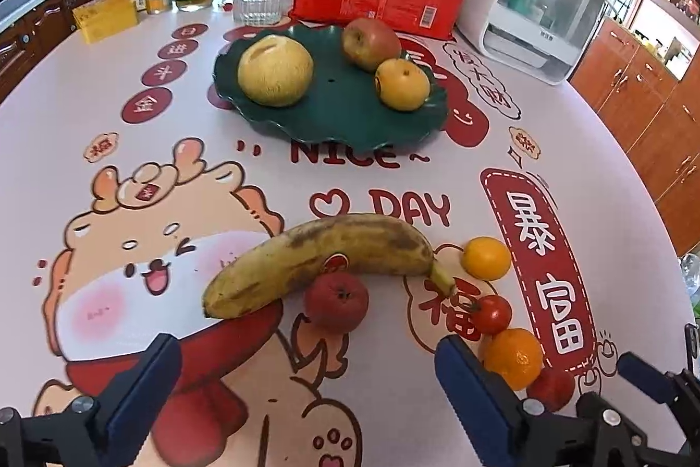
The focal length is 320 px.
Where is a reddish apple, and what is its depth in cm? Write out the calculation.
Location: (336, 301)
Endpoints: (308, 287), (365, 315)
Size in pixels = √((365 - 308)² + (315 - 287)²) = 64 px
Real size ≈ 3.4 cm
Distance = focal length × real size / size in pixels = 320 × 3.4 / 64 = 17.0 cm
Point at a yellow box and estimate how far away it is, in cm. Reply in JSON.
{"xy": [111, 13], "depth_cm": 34.8}
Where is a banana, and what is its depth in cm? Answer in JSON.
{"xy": [377, 244], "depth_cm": 18.0}
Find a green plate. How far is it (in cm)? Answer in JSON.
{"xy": [339, 108], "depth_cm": 27.9}
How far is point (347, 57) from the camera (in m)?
0.314
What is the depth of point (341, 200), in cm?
23.2
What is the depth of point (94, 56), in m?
0.338
